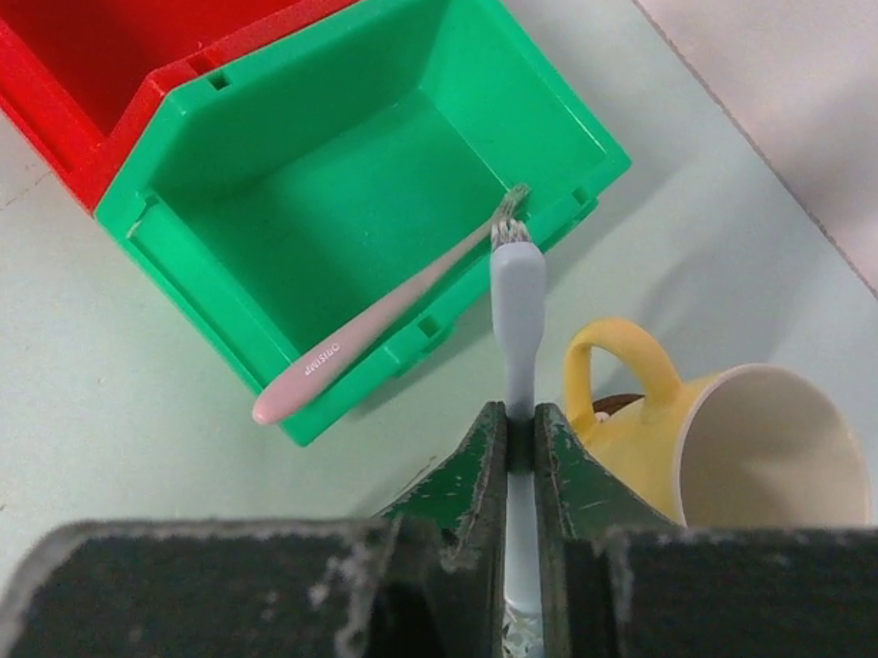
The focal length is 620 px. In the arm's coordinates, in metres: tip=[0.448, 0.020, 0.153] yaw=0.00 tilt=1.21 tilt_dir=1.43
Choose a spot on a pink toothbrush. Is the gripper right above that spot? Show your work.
Pink toothbrush: at (322, 364)
Spot straight below the gripper: (414, 472)
Offset right in the image ≈ -0.046 m
Offset up in the image ≈ 0.033 m
Image right, in the arm's axes = (cos(yaw), sin(yaw)) = (cos(0.00), sin(0.00)) = (1.000, 0.000)
Image up, in the arm's axes = (-sin(yaw), cos(yaw)) = (0.000, 1.000)
Move = offset right × image right + offset up × image up = -0.046 × (1.000, 0.000) + 0.033 × (0.000, 1.000) = (-0.046, 0.033) m
Goal = tip + move = (0.448, 0.020) + (-0.046, 0.033) = (0.402, 0.053) m
Distance to move = √((-0.046)² + 0.033²) = 0.057 m
Lined up (within 0.02 m)? 0.057 ≥ 0.02, so no
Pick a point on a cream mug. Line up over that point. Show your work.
Cream mug: at (729, 448)
Spot straight below the gripper: (414, 472)
Offset right in the image ≈ 0.110 m
Offset up in the image ≈ 0.005 m
Image right, in the arm's axes = (cos(yaw), sin(yaw)) = (cos(0.00), sin(0.00)) = (1.000, 0.000)
Image up, in the arm's axes = (-sin(yaw), cos(yaw)) = (0.000, 1.000)
Move = offset right × image right + offset up × image up = 0.110 × (1.000, 0.000) + 0.005 × (0.000, 1.000) = (0.110, 0.005) m
Goal = tip + move = (0.448, 0.020) + (0.110, 0.005) = (0.558, 0.025) m
Distance to move = √(0.110² + 0.005²) = 0.110 m
Lined up already (within 0.02 m)? 0.110 ≥ 0.02, so no
